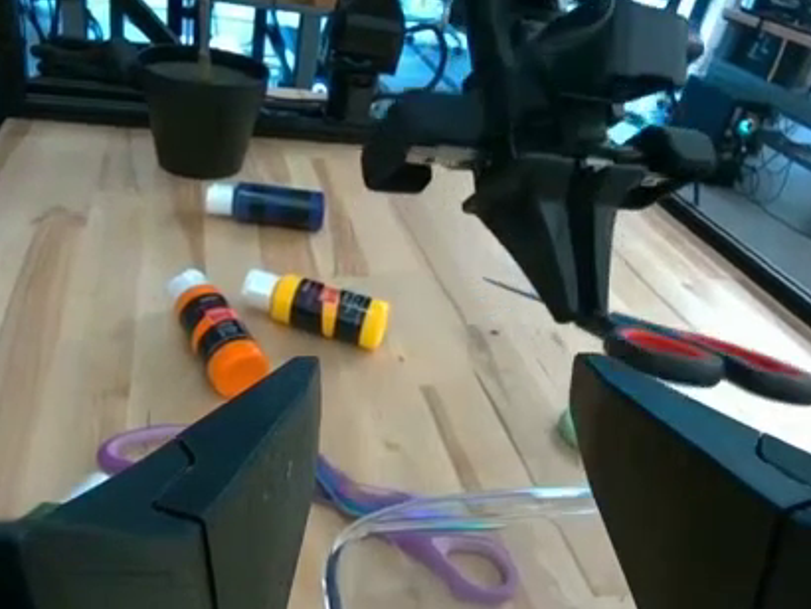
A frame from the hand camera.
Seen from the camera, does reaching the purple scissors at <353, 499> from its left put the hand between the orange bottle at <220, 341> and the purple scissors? Yes.
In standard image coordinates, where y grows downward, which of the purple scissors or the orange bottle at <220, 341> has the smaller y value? The orange bottle.
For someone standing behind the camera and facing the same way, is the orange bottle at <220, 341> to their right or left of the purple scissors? Left.
